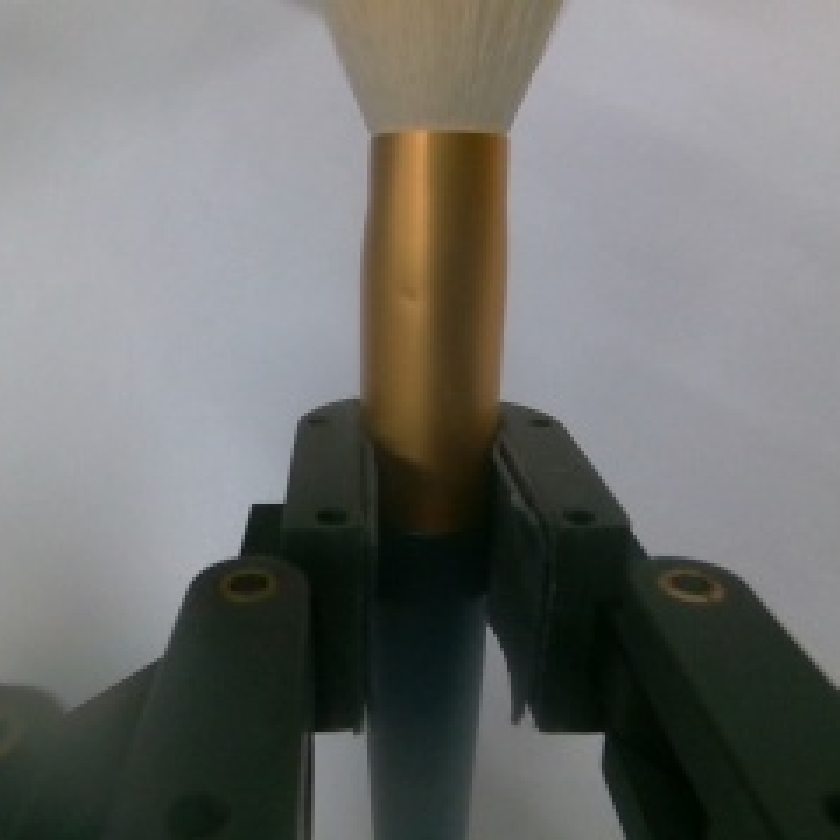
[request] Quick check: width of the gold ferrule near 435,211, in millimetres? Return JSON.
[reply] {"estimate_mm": 14}
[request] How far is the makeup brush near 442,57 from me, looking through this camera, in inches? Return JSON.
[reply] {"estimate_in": 2.6}
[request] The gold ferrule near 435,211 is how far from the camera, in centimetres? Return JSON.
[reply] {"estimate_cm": 6.9}
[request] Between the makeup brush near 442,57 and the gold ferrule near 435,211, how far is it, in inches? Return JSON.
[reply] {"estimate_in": 0.5}
